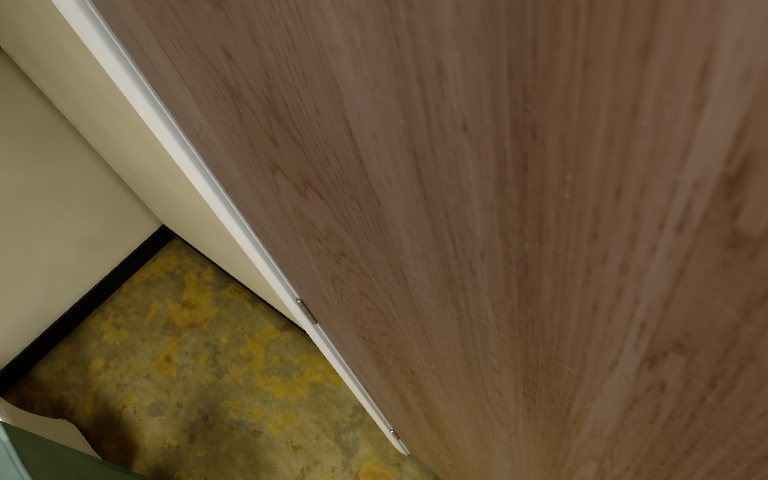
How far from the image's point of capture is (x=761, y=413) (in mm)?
271

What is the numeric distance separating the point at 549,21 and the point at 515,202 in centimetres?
11.0

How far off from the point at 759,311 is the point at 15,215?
8.093ft

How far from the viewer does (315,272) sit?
2.309ft

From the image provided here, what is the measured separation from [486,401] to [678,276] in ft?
1.372

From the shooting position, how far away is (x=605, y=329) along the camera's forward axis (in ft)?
1.023

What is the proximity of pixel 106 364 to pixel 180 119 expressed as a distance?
2.103m

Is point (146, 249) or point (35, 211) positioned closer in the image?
point (35, 211)

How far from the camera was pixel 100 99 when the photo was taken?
4.430ft

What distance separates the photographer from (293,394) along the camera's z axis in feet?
6.622

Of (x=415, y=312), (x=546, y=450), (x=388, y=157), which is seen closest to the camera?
(x=388, y=157)

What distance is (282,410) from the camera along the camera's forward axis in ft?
6.529

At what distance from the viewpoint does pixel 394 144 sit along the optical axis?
31.4 cm

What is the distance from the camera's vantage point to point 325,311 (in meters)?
0.867

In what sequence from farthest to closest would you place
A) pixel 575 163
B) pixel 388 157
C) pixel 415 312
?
pixel 415 312
pixel 388 157
pixel 575 163

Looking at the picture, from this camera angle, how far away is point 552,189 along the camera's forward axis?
24.8 cm

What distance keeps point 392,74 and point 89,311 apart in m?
2.666

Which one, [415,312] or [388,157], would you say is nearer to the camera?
[388,157]

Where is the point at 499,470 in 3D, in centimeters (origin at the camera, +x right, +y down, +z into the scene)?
(19.9, 39.7, 89.6)

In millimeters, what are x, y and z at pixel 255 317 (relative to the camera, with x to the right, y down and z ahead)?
(-561, 338, 2270)

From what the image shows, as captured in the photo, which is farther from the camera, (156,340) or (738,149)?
(156,340)

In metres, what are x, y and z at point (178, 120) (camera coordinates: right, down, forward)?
(-0.234, -0.136, 0.592)

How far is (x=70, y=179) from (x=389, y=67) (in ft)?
7.628
